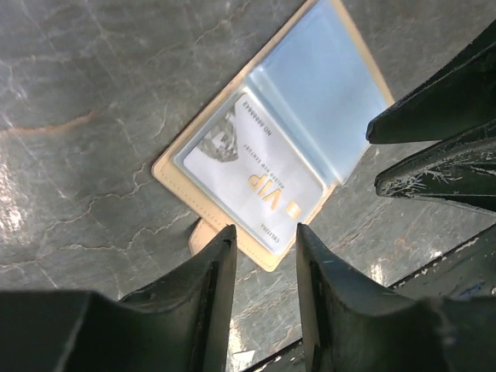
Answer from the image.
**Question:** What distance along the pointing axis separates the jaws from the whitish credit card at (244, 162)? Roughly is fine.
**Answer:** 6cm from the fingertips.

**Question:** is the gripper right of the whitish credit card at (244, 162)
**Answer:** Yes

